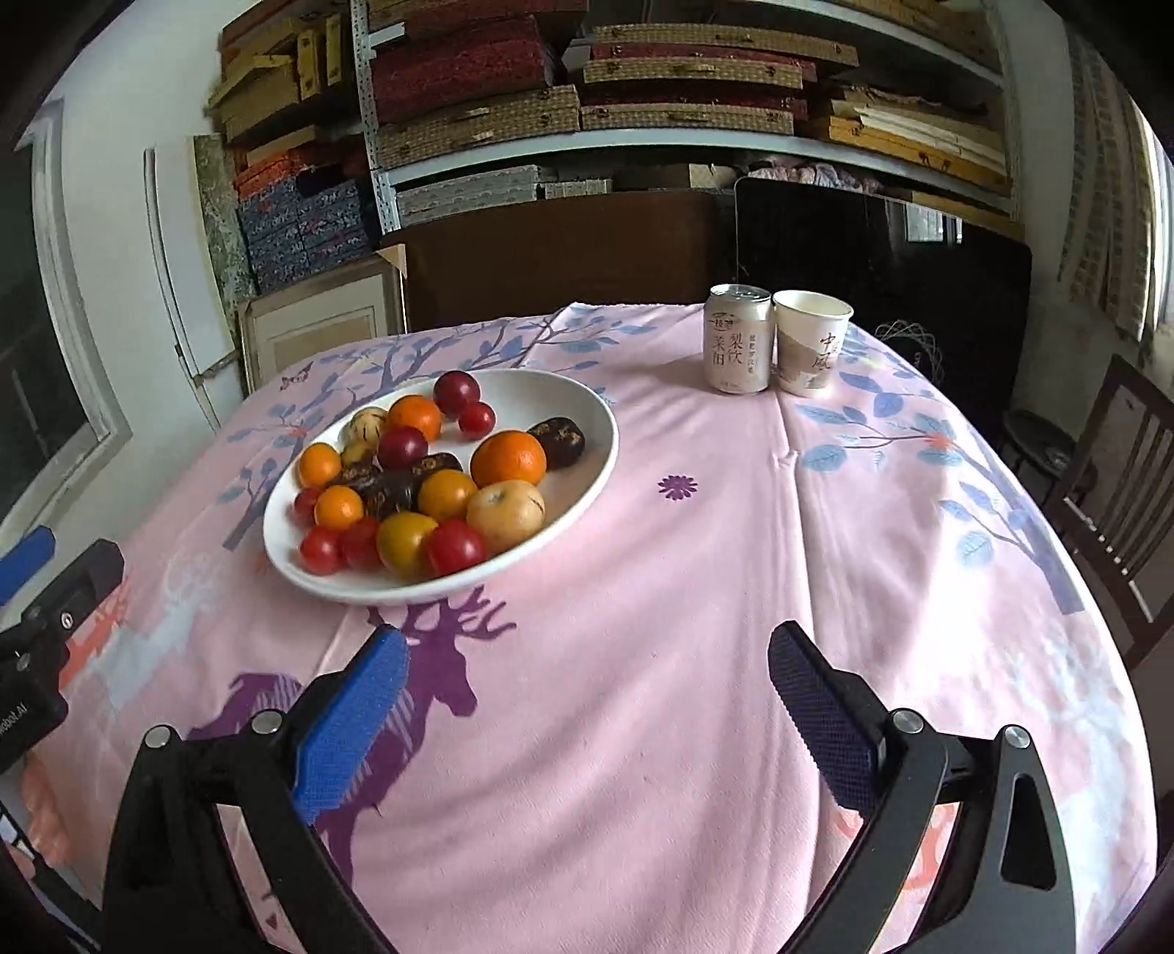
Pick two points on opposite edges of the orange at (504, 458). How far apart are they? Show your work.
Real size ≈ 4.4 cm
Endpoints: (471, 460), (545, 456)
Size in the image = sqrt((545 - 471)^2 + (460 - 456)^2) = 74 px
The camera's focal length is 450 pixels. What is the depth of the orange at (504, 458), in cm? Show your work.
Distance = focal length * real size / size in the image = 450 * 4.4 / 74 = 26.8 cm
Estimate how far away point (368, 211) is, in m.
0.99
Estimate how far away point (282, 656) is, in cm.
20.6
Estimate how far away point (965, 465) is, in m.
0.25
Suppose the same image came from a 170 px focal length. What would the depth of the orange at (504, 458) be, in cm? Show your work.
Distance = focal length * real size / size in the image = 170 * 4.4 / 74 = 10.1 cm
